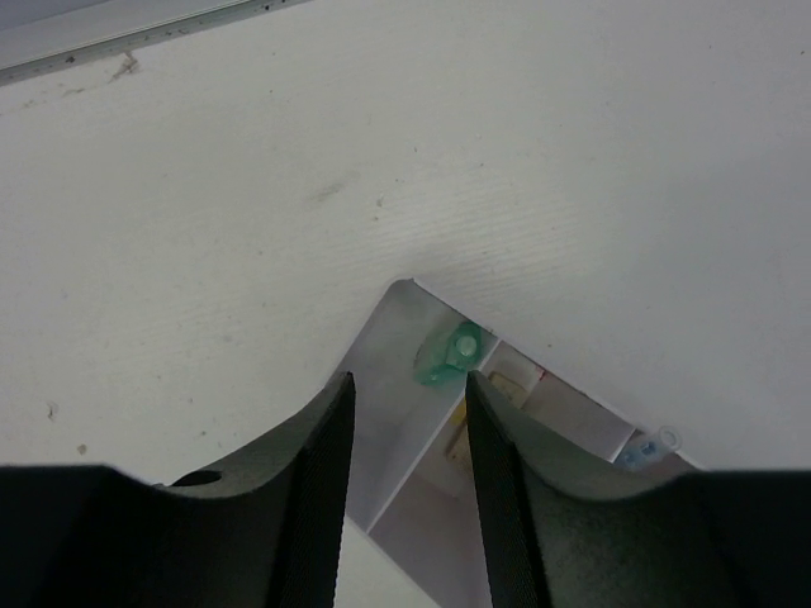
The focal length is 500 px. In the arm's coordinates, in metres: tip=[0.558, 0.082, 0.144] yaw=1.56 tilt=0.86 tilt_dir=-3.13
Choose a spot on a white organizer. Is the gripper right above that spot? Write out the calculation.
White organizer: pixel (412, 499)
Spot straight below the gripper: (419, 339)
Offset right in the image ≈ -0.002 m
Offset up in the image ≈ -0.076 m
Image right, in the arm's axes = (cos(yaw), sin(yaw)) = (cos(1.56), sin(1.56)) = (0.011, 1.000)
Image up, in the arm's axes = (-sin(yaw), cos(yaw)) = (-1.000, 0.011)
Move = offset right × image right + offset up × image up = -0.002 × (0.011, 1.000) + (-0.076) × (-1.000, 0.011) = (0.076, -0.003) m
Goal = tip + move = (0.558, 0.082) + (0.076, -0.003) = (0.634, 0.079) m
Length of the move = √(0.076² + (-0.003)²) = 0.076 m
Lined up (within 0.02 m)? 0.076 ≥ 0.02, so no
